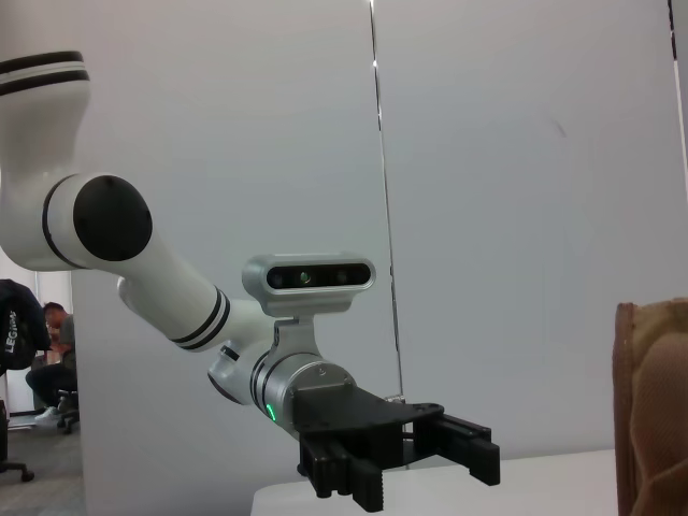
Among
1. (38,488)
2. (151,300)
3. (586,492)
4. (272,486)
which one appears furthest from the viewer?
(38,488)

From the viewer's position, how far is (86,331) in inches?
31.73

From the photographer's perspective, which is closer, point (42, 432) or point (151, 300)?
point (151, 300)

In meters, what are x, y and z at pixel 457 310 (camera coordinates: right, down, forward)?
(0.137, 0.066, 0.843)

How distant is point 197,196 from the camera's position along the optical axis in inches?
32.56

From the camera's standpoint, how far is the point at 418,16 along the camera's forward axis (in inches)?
33.56

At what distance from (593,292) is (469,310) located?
165 millimetres

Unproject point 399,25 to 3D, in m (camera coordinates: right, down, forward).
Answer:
(0.062, -0.305, 0.851)

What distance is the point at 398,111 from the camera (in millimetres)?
848

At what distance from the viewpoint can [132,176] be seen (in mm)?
822

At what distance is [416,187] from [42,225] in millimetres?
504

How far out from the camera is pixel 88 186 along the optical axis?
1.440 ft

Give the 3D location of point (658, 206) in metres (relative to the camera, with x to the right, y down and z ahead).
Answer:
(0.402, -0.069, 0.860)

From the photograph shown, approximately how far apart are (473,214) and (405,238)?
0.094 meters

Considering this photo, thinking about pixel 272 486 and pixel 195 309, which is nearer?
pixel 195 309

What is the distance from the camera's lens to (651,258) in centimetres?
85.8

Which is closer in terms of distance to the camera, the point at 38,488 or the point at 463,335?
the point at 463,335

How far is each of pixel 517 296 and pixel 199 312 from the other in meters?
0.472

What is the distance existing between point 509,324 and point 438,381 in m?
0.118

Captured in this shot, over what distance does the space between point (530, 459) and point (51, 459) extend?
10.564ft

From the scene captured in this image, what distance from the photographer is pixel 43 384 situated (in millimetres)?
4084

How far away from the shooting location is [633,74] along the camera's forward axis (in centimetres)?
86.5

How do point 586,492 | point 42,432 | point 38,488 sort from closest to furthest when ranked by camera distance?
point 586,492 → point 38,488 → point 42,432
